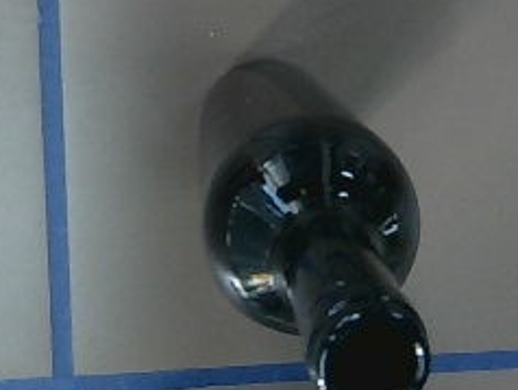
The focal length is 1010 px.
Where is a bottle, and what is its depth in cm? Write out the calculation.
Pixel: (312, 218)
Edge pixels: (206, 247), (419, 230)
Span in the image = sqrt((419 - 206)**2 + (247 - 230)**2) = 214 px
Actual span ~ 6.8 cm
Depth = focal length * actual span / span in the image = 1010 * 6.8 / 214 = 32.1 cm
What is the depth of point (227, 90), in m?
0.424
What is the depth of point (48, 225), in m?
0.448
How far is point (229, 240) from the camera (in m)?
0.305
